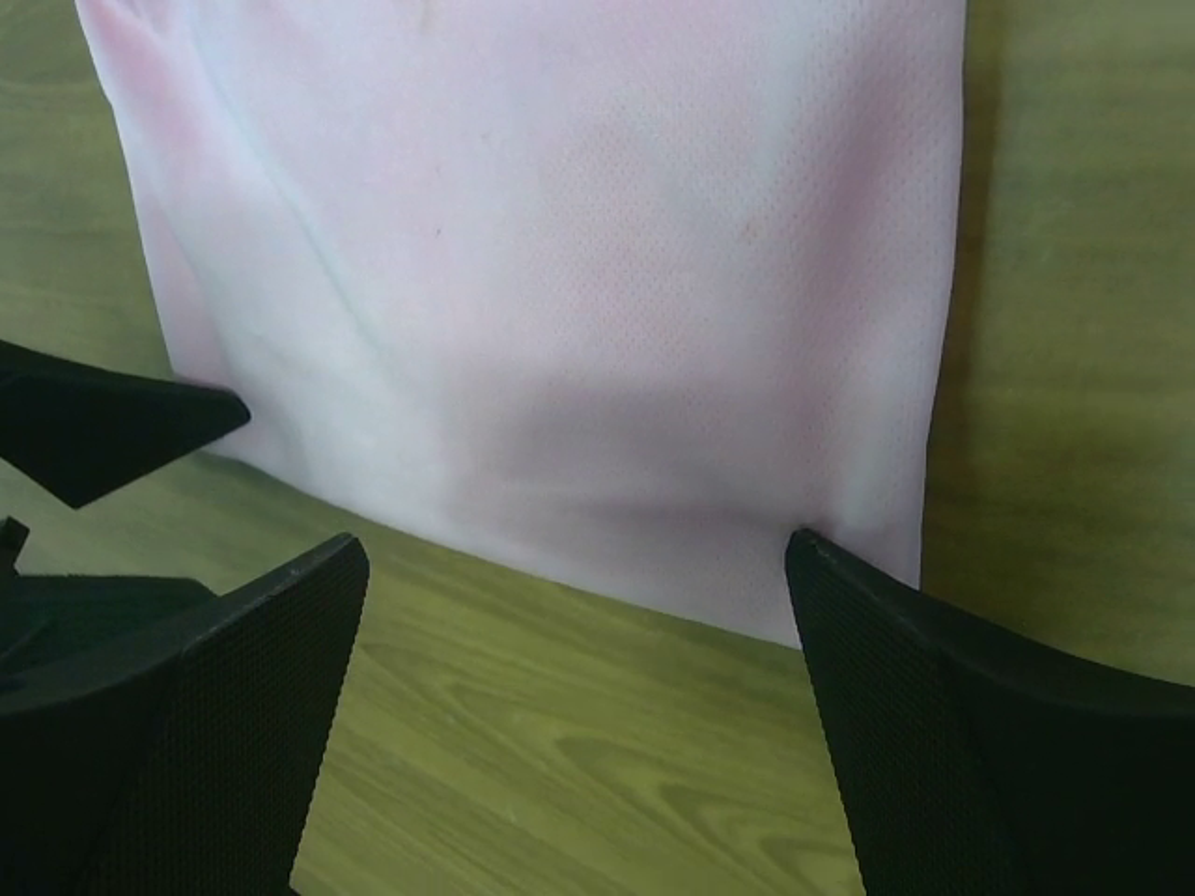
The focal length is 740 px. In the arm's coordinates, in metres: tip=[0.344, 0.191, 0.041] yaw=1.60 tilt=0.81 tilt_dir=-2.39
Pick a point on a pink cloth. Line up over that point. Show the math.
Pink cloth: pixel (566, 288)
Where the gripper would land: (640, 509)
Gap right in the picture ≈ -0.018 m
Gap up in the picture ≈ 0.050 m
Picture right, in the arm's axes = (cos(yaw), sin(yaw)) = (cos(1.60), sin(1.60)) = (-0.029, 1.000)
Picture up, in the arm's axes = (-sin(yaw), cos(yaw)) = (-1.000, -0.029)
Move = gap right × picture right + gap up × picture up = -0.018 × (-0.029, 1.000) + 0.050 × (-1.000, -0.029) = (-0.049, -0.019) m
Goal = tip + move = (0.344, 0.191) + (-0.049, -0.019) = (0.295, 0.172) m
Distance to move = √((-0.049)² + (-0.019)²) = 0.053 m
Lined up before the move (within 0.02 m)? 0.053 ≥ 0.02, so no
